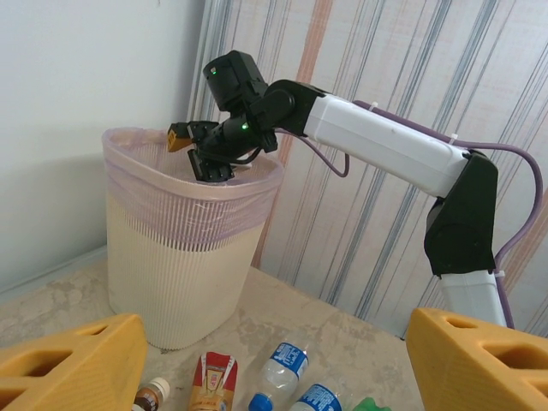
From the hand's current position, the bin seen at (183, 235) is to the left.
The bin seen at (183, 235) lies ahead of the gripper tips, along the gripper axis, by 31.1 cm.
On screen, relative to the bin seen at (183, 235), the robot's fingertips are lower.
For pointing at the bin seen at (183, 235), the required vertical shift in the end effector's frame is down.
